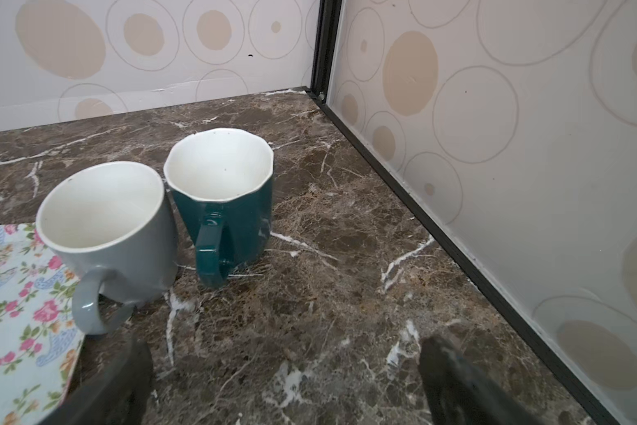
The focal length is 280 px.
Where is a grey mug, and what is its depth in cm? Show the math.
Pixel: (106, 224)
Endpoints: (84, 169), (141, 305)
Size in pixels = √((141 − 84)² + (305 − 169)²) = 147 px
Actual size ≈ 11.0 cm
Depth = focal length × actual size ÷ size in pixels = 280 × 11.0 ÷ 147 = 21.0 cm
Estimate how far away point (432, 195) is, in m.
0.399
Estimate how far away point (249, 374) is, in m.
0.218
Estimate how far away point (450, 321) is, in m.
0.254
